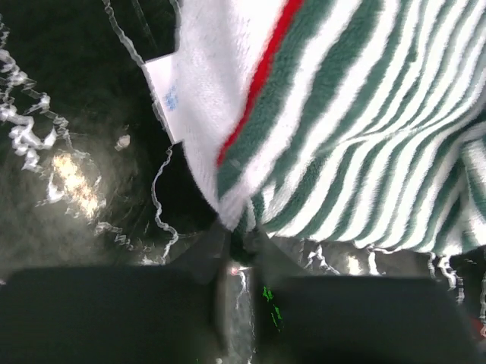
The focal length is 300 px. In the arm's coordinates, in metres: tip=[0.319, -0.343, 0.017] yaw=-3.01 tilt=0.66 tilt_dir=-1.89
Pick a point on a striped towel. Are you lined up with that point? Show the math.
Striped towel: at (331, 117)
Going straight down, the gripper lands at: (240, 223)
Error right in the image ≈ 0.045 m
Error up in the image ≈ 0.053 m
Image right, in the arm's axes = (cos(yaw), sin(yaw)) = (cos(-3.01), sin(-3.01)) = (-0.991, -0.131)
Image up, in the arm's axes = (-sin(yaw), cos(yaw)) = (0.131, -0.991)
Move = error right × image right + error up × image up = 0.045 × (-0.991, -0.131) + 0.053 × (0.131, -0.991) = (-0.038, -0.058) m
Target = tip + move = (0.319, -0.343) + (-0.038, -0.058) = (0.281, -0.401) m
Distance to move = √((-0.038)² + (-0.058)²) = 0.069 m
Lined up (within 0.02 m)? 0.069 ≥ 0.02, so no
